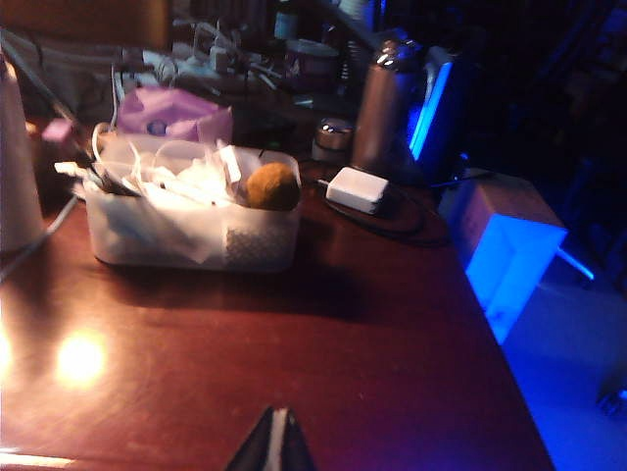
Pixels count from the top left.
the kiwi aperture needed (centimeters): 6
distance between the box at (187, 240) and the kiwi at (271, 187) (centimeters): 11
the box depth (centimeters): 47
